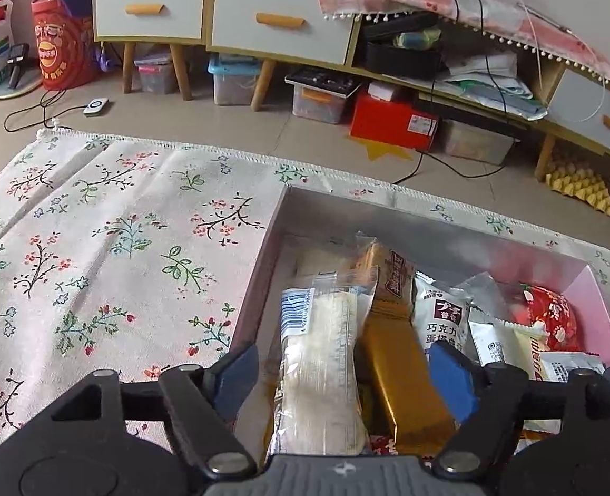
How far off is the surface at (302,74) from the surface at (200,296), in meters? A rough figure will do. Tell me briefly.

distance from the surface at (200,296) to the surface at (302,74) is roughly 0.74 m

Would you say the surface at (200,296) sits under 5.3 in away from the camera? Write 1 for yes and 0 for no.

0

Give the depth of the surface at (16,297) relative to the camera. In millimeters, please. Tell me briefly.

The surface at (16,297) appears at a camera distance of 182 mm.

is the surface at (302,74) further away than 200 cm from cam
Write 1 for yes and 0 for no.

0

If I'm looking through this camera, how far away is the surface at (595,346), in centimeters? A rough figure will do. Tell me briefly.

The estimated depth of the surface at (595,346) from the camera is 19 cm.

